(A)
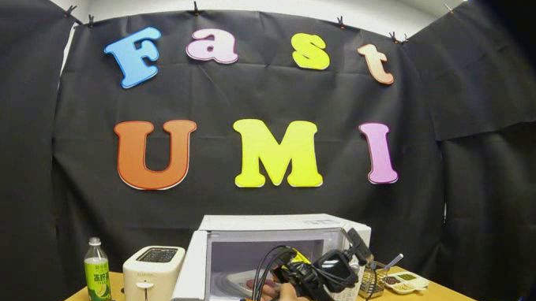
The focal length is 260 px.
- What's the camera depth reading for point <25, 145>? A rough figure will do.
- It's roughly 562 mm from the lens.
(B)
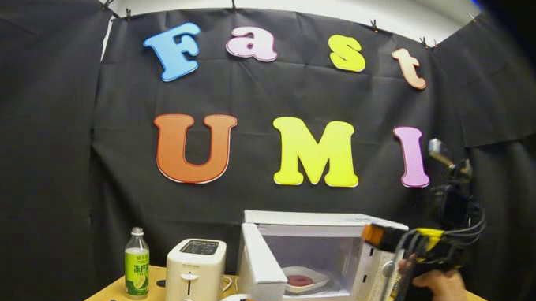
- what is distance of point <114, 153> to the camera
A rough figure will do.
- Roughly 817 mm from the viewpoint.
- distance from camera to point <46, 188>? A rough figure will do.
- 559 mm, roughly.
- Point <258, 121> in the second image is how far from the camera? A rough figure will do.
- It's roughly 976 mm from the lens.
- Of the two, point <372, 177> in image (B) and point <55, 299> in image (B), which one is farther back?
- Point <372, 177> in image (B), I'd say.
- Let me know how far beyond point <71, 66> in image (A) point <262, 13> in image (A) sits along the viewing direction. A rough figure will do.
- Point <262, 13> in image (A) sits 311 mm further back.
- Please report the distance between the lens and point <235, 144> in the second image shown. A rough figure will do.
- Somewhere near 933 mm.
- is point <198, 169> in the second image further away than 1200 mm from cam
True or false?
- false
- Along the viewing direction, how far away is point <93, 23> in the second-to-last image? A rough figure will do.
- I'd say 925 mm.
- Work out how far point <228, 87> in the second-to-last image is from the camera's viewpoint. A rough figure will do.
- 998 mm.
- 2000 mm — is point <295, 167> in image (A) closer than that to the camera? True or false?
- true
